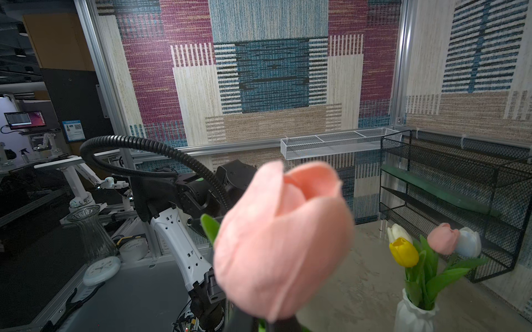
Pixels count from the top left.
Prompt: How big is the gap between the gripper tips and the bloom at (468,246)? Answer in centimeters. Roughly is fine. Write numbers in words.
Response: Thirty-nine centimetres.

Prompt: Is the target, the white vase, left or right of where the fingers are?
Response: Right.

Prompt: What depth would a depth sensor at the camera report for the white vase? Answer in centimeters. Roughly is fine. Write numbers in words.
Response: Thirty-four centimetres.

Prompt: distance left right from fingers to the pink tulip at (442,239)? Answer in centimeters. Roughly is fine. Write numbers in words.
Response: Twenty-eight centimetres right.

Prompt: The yellow tulip at (405,254) is on the left or the right of the end effector?
Response: Right.

Prompt: Looking down the gripper's axis, how far ahead of the tips is the yellow tulip at (405,254)? Answer in centimeters. Roughly is fine. Write numbers in words.
Response: Fourteen centimetres.

